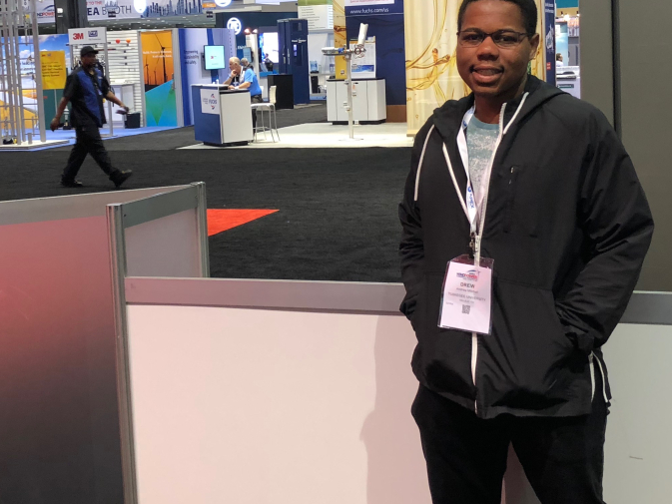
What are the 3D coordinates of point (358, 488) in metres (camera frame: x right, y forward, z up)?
(0.05, 2.20, -0.51)

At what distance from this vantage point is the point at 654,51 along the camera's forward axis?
337cm

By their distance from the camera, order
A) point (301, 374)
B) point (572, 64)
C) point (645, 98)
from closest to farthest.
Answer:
1. point (301, 374)
2. point (645, 98)
3. point (572, 64)

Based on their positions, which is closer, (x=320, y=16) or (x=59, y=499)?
(x=59, y=499)

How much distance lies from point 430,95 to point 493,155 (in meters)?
11.8

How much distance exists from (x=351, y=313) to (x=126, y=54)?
17.7m

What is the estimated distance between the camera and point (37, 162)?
13.3 m

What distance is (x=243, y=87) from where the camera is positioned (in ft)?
47.6

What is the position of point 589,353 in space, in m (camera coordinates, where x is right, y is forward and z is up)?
(0.44, 1.74, -0.17)

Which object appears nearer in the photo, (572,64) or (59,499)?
(59,499)

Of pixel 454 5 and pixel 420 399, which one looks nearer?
pixel 420 399

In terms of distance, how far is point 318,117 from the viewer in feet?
66.7

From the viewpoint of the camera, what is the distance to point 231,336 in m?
2.23

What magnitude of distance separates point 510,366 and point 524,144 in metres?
0.38

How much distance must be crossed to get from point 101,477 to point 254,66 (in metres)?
19.2

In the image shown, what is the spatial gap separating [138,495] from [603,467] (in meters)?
1.10

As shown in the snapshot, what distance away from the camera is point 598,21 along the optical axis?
340cm

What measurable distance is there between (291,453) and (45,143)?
14.5m

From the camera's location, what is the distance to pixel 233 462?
7.55ft

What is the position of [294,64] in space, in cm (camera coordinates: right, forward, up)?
(-110, 2577, 493)

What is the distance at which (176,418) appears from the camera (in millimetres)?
2333

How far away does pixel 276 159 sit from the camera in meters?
12.5

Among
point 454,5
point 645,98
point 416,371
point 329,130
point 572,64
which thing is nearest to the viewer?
point 416,371
